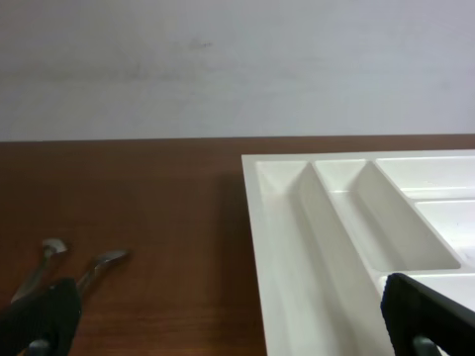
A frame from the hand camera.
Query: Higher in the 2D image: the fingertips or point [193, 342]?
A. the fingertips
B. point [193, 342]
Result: A
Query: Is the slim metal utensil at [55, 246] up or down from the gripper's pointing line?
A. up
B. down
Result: B
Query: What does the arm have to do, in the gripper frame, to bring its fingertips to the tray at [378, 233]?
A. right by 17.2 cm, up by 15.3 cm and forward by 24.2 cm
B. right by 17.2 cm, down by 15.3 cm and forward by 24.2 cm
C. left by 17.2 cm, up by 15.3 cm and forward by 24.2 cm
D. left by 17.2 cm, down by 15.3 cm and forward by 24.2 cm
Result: B
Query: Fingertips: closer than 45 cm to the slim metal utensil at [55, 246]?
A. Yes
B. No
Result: A
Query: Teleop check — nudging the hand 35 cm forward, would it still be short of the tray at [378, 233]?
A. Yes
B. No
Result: B
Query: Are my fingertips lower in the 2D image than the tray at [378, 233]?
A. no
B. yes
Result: B
